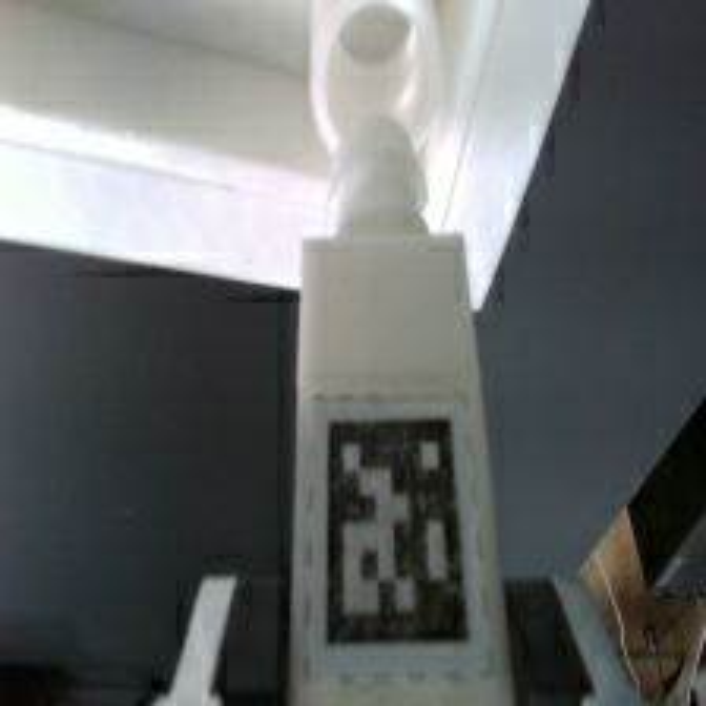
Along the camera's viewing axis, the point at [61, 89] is 5 in out.
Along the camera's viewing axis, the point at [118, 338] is 8 in out.
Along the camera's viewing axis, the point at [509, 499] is 11 in out.
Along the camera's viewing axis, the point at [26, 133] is 5 in out.
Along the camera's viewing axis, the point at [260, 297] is 8 in out.
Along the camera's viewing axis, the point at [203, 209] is 5 in out.
